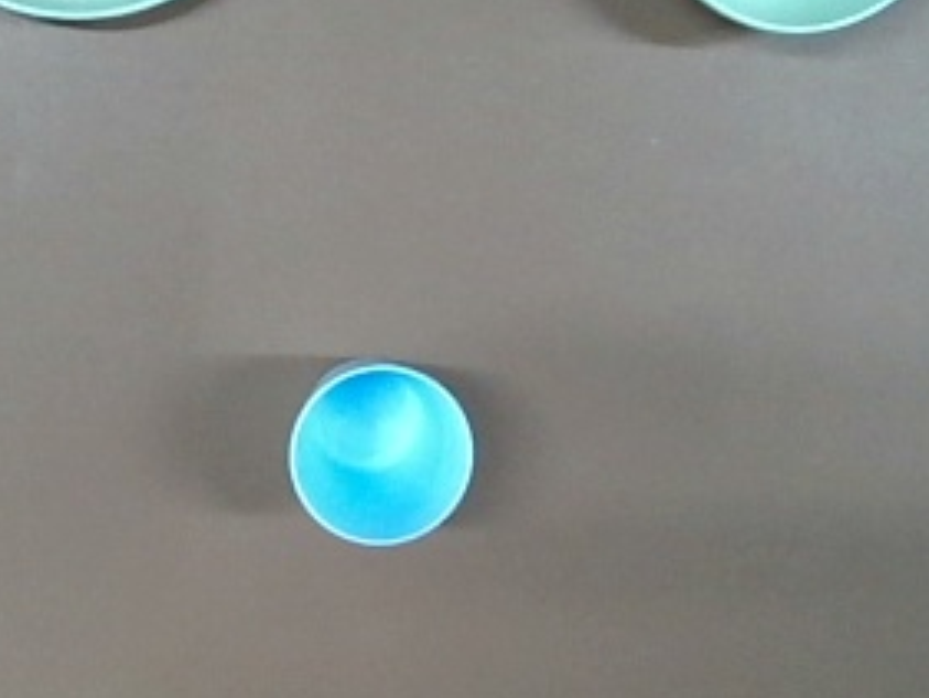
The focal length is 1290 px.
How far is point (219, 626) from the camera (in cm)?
63.7
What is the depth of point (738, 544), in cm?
63.4
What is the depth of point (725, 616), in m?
0.640
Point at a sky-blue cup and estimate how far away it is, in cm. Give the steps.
Pixel: (381, 454)
Edge pixels: (381, 362), (381, 547)
Span in pixels = 547 - 362 = 185 px
Physical span ≈ 8.6 cm
Distance = focal length × physical span / span in pixels = 1290 × 8.6 / 185 = 60.0 cm
